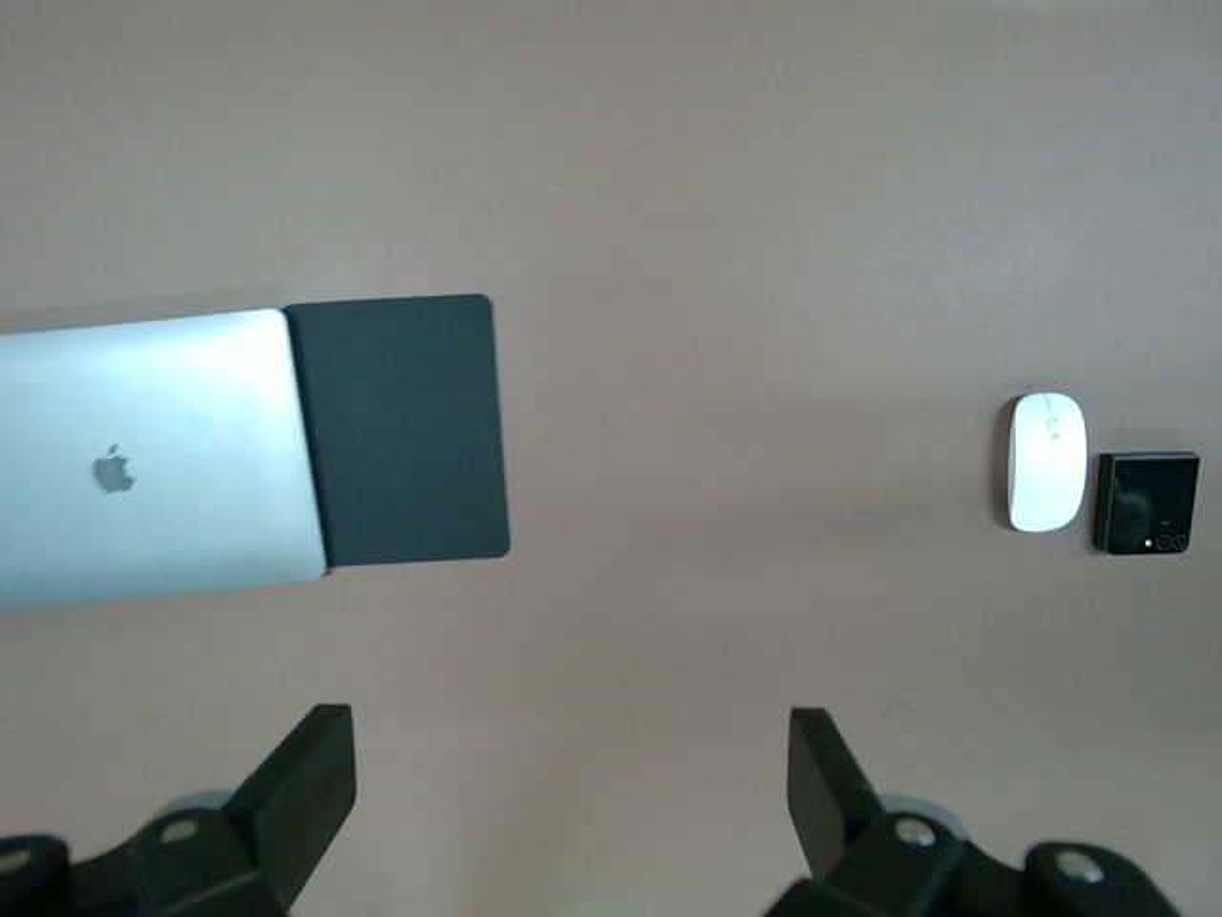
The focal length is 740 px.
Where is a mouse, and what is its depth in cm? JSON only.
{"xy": [1047, 463], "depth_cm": 57.9}
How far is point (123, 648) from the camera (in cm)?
59.8
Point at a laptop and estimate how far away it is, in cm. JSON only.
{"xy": [153, 459], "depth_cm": 56.7}
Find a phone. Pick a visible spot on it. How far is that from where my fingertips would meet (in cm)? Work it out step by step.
Where the fingertips would meet: pixel (570, 746), depth ≈ 16.4 cm
Phone: pixel (1144, 503), depth ≈ 60.0 cm
Ahead = object depth - fingertip depth = 60.0 - 16.4 = 43.6 cm
Right of the fingertips ≈ 44.2 cm
Down from the fingertips ≈ -3.2 cm
Total distance = sqrt(ahead^2 + right^2 + down^2) = sqrt(43.6^2 + 44.2^2 + (-3.2)^2) = 62.2 cm
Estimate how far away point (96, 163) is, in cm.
53.9
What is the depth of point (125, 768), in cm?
61.5
